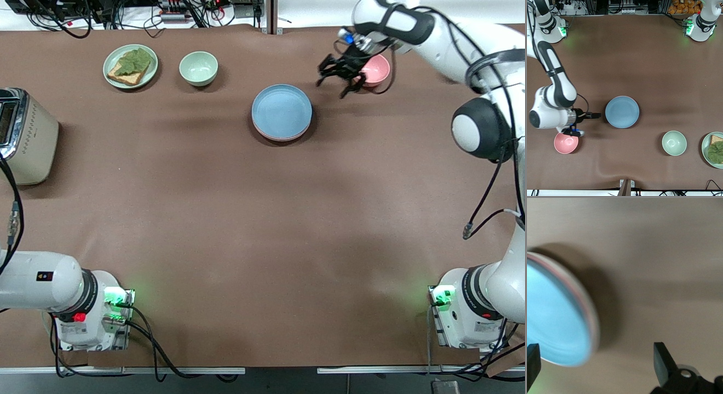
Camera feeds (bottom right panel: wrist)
distance from camera to the blue plate at pixel 531,309: 319 millimeters
left or right the blue plate at pixel 531,309: Left
